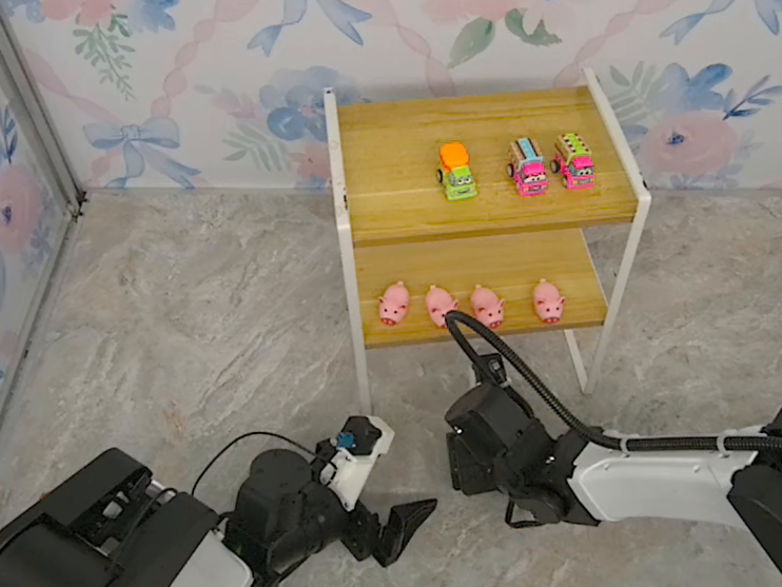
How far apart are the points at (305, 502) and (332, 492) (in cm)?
7.6
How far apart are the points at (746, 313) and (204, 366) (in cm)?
74.2
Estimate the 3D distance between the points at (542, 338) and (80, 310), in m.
0.637
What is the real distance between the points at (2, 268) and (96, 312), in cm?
13.8
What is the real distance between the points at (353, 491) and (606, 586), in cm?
30.3
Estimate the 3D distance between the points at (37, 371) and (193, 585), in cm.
55.8
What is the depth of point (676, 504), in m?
0.596
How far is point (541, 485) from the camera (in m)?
0.703
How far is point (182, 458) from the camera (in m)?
0.953
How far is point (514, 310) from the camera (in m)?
0.883
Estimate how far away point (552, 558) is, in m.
0.880
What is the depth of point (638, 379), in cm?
102.2
